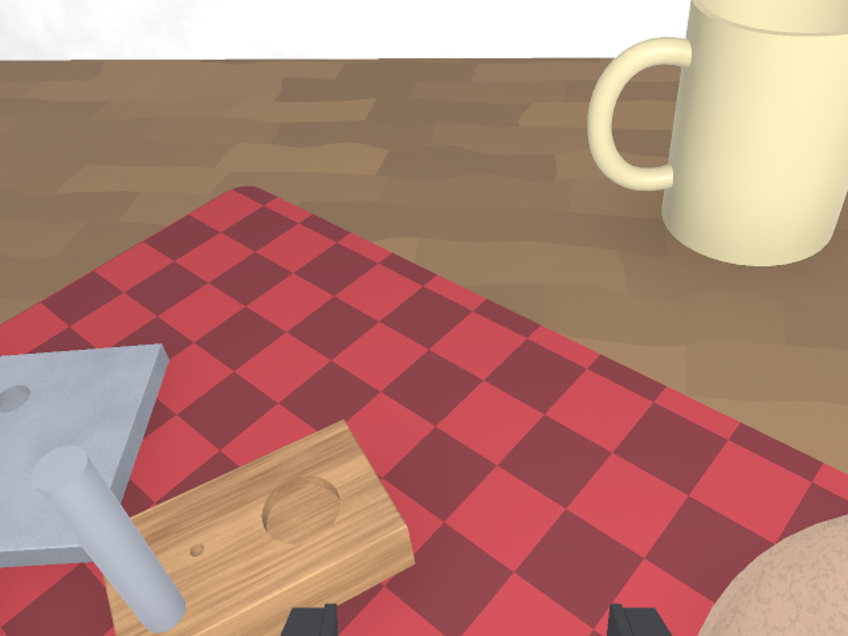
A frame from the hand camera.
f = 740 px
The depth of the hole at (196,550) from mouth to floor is 4 mm.
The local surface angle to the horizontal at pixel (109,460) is 1°.
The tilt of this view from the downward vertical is 47°.
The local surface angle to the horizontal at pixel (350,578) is 90°.
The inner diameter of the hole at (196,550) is 4 mm.
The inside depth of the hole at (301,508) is 6 mm.
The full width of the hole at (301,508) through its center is 23 mm.
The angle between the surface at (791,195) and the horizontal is 90°.
